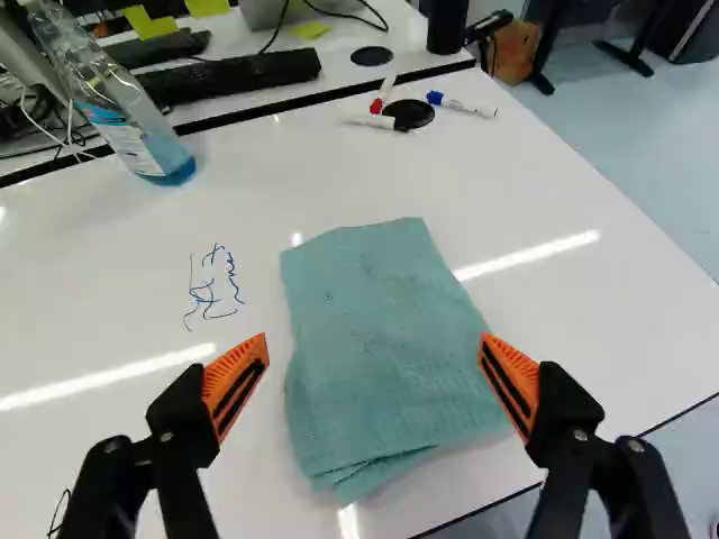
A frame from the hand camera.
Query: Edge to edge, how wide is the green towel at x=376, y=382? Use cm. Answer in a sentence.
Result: The true width of the green towel at x=376, y=382 is 19.0 centimetres.
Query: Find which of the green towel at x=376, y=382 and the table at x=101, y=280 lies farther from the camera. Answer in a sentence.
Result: Between the table at x=101, y=280 and the green towel at x=376, y=382, the one that lies farther from the camera is the table.
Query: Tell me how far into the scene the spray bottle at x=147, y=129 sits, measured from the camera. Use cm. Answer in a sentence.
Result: From where the picture was taken, the spray bottle at x=147, y=129 is about 33.1 centimetres away.
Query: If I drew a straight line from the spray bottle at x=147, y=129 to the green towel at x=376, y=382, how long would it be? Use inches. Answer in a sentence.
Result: distance from the spray bottle at x=147, y=129 to the green towel at x=376, y=382 is roughly 16.2 inches
